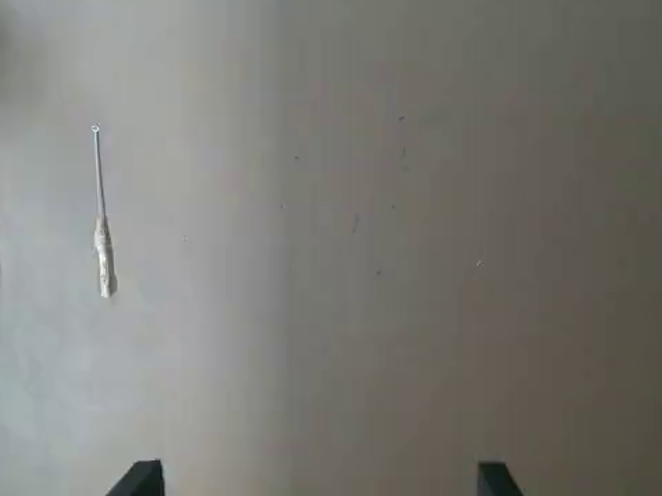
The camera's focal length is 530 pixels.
lens-to-point (267, 200) distance = 606 mm
3D dist point (410, 273) to point (548, 282) = 157 mm
camera depth of point (548, 282) = 589 mm
point (209, 111) camera range = 604 mm
point (591, 122) depth (from camera) = 573 mm
point (410, 273) distance from lens = 600 mm
